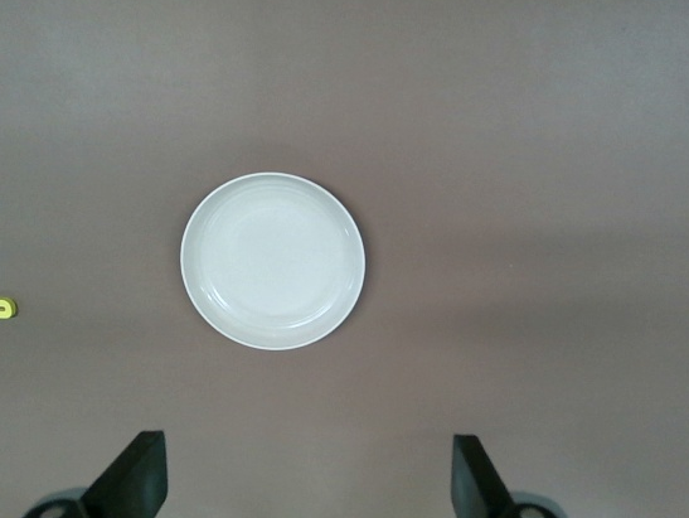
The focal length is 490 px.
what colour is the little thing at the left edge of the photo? yellow
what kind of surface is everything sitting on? a plain greyish-brown surface
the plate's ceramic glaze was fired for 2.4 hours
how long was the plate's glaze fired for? 2.4 hours
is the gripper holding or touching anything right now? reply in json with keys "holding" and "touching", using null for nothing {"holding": null, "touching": null}
Guess how far the beige plate at pixel (273, 260) is from the lens. [millimetres] Tell me briefly. 547 millimetres from the camera.
